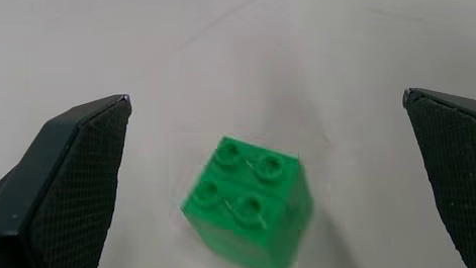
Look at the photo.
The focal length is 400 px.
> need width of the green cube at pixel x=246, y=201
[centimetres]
Just about 4.3 centimetres.
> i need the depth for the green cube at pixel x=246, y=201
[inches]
About 4.9 inches from the camera.
